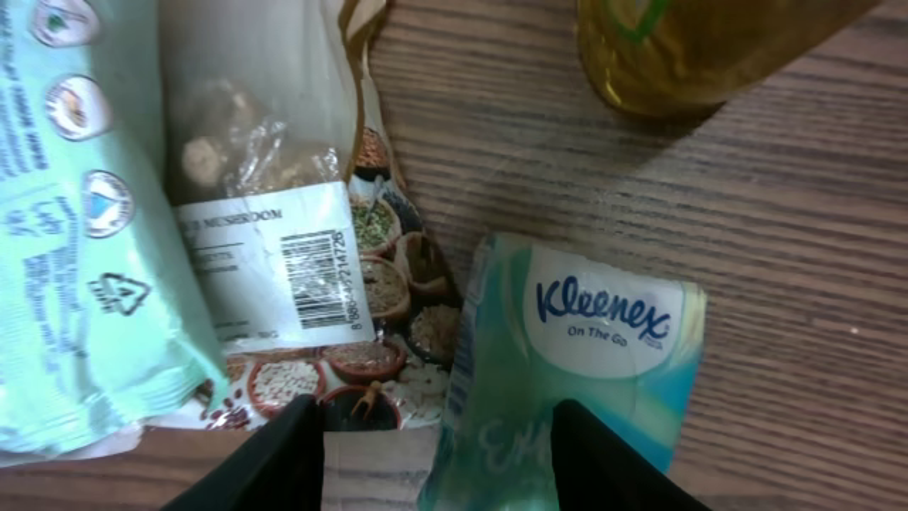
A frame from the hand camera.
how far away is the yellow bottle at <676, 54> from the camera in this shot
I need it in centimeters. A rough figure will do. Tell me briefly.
Roughly 9 cm.

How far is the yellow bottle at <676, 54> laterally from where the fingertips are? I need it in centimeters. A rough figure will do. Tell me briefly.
Roughly 4 cm to the right.

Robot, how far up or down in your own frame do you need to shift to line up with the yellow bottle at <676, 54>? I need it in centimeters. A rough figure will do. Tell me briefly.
Estimate: 7 cm up.

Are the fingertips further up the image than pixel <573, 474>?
Yes.

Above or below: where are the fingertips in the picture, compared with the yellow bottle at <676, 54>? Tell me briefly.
In the picture, the fingertips are below the yellow bottle at <676, 54>.

